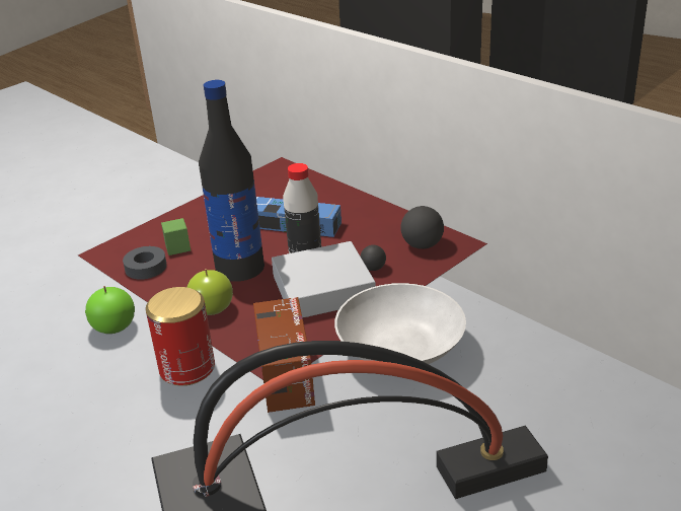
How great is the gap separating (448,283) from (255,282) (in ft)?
0.943

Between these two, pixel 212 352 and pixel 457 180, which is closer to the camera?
pixel 212 352

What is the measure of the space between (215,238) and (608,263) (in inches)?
26.49

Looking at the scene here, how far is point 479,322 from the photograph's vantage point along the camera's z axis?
1.205 meters

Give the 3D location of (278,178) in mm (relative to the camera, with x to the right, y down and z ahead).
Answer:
(-114, -139, 1591)

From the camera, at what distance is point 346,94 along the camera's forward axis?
5.871 ft

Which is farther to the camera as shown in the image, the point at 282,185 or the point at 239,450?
the point at 282,185

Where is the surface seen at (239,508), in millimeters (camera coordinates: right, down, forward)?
(-95, 239, 827)

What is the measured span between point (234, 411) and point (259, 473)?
21.6cm

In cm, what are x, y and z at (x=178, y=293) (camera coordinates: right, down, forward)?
(-20.6, 4.8, 111.0)

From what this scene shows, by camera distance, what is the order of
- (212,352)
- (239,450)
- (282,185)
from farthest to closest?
1. (282,185)
2. (212,352)
3. (239,450)

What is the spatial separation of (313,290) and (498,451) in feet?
1.260

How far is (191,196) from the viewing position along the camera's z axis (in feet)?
5.105

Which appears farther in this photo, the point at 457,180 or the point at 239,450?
the point at 457,180

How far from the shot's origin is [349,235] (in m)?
1.413

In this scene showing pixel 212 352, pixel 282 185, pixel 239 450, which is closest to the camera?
pixel 239 450

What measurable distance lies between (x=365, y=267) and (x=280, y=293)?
132 mm

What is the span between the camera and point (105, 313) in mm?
1190

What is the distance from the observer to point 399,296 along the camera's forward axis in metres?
1.216

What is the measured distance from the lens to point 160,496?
2.772ft

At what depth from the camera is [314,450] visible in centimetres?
101.9

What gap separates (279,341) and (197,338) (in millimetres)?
107

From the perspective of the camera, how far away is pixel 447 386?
0.810 metres
